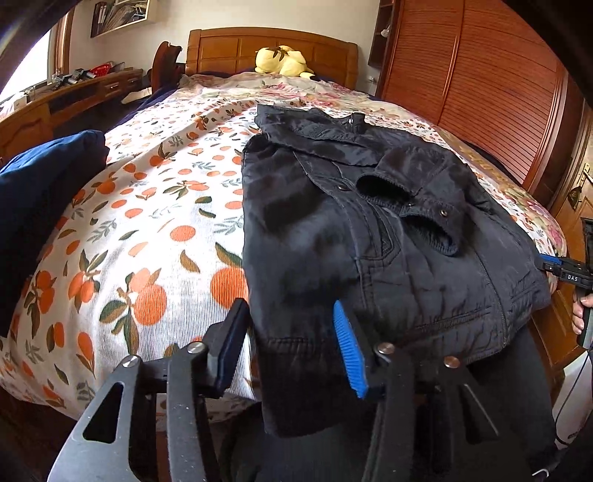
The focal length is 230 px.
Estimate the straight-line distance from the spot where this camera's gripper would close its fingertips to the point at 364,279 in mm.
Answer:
49

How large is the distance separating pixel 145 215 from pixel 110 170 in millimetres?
172

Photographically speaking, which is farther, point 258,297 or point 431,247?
point 431,247

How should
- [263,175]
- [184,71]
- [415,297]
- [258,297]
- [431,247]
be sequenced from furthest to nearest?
[184,71]
[263,175]
[431,247]
[415,297]
[258,297]

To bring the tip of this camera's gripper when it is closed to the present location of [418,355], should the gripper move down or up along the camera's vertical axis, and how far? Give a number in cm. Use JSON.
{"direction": "down", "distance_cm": 3.3}

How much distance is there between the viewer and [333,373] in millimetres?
98

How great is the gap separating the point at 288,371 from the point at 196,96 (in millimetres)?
1087

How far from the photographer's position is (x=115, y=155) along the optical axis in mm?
328

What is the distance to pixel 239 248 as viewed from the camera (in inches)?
6.19

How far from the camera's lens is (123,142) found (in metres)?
0.374

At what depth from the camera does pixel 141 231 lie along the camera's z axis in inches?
6.68

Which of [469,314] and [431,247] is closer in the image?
[469,314]

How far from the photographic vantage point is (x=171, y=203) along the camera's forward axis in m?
0.204

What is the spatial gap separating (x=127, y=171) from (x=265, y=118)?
10.82 inches

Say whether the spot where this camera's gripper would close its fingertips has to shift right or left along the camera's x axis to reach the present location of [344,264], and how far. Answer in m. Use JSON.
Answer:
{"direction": "right", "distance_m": 0.033}

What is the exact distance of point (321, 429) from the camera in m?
0.087

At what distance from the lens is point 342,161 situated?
0.335 metres

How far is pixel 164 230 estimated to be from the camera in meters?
0.166

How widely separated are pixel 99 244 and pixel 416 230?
0.965ft

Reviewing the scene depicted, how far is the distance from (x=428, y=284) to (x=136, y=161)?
389mm

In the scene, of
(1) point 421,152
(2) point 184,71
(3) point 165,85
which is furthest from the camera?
(2) point 184,71

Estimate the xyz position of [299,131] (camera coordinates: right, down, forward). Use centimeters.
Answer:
(1.8, -23.4, 41.4)

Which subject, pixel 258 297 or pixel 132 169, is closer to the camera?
pixel 258 297

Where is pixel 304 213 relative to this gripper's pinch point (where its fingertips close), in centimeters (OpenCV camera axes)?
(1.0, -6.2, 4.1)

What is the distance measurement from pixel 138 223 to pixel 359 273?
19.4 cm

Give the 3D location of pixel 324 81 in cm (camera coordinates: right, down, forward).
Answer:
(24.4, -122.8, 133.6)

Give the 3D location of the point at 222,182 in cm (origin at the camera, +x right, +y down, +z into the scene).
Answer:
(-8.4, -8.3, 26.5)
